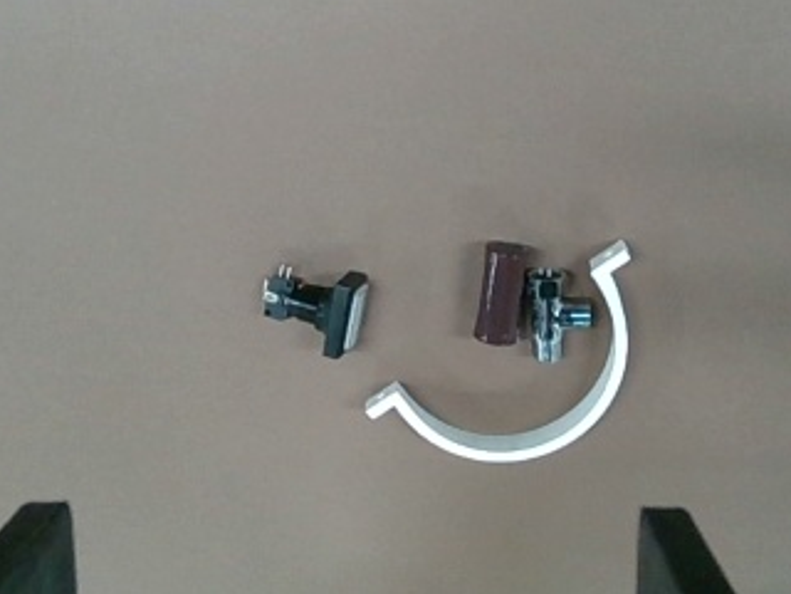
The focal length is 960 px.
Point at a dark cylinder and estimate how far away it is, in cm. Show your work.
Pixel: (498, 318)
Edge pixels: (494, 345), (508, 244)
Apparent span = √((508 - 494)² + (345 - 244)²) = 102 px
Actual span ≈ 6.4 cm
Depth = focal length · actual span / apparent span = 960 · 6.4 / 102 = 60.2 cm
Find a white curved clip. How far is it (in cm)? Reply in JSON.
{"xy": [503, 446], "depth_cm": 63.0}
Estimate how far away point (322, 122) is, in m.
0.607
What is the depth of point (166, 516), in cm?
67.5
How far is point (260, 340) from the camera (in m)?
0.642
